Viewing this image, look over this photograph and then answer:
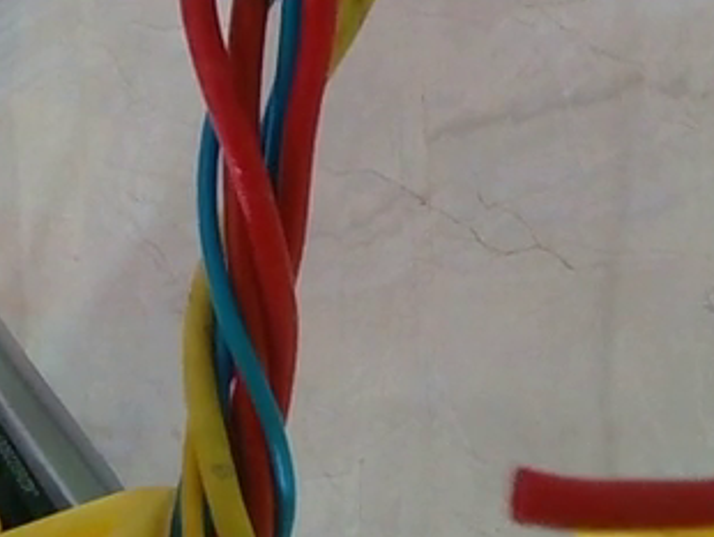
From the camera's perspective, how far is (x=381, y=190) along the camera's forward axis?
265mm

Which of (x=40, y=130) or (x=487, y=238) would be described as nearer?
(x=487, y=238)

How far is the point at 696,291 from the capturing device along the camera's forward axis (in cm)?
19.5

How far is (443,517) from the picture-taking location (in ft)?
0.783

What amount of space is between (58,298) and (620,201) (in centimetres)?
27.2

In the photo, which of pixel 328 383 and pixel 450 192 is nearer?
pixel 450 192

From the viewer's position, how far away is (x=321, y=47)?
86 millimetres

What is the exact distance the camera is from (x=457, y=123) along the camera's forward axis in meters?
0.247

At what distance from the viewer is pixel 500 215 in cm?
23.4

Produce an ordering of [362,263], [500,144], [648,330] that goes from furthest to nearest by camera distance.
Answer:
[362,263] → [500,144] → [648,330]

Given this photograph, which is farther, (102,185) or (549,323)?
(102,185)

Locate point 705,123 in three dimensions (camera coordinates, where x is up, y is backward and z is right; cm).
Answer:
(3.2, -19.7, 7.7)

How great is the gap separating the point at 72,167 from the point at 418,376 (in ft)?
0.737

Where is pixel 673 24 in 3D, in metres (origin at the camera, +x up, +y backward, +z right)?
(0.056, -0.204, 0.073)

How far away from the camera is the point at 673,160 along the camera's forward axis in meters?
0.201

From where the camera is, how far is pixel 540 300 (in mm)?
223

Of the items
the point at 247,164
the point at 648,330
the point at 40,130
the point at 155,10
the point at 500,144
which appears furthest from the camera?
the point at 40,130

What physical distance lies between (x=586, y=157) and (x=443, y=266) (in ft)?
0.165

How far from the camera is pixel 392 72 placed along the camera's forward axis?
26.6 centimetres

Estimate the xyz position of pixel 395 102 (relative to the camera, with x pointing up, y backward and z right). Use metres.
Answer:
(0.049, -0.265, 0.011)

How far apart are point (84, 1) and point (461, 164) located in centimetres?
25.1

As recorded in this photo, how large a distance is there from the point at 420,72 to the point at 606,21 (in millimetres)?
61

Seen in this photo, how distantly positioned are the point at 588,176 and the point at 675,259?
0.099 ft
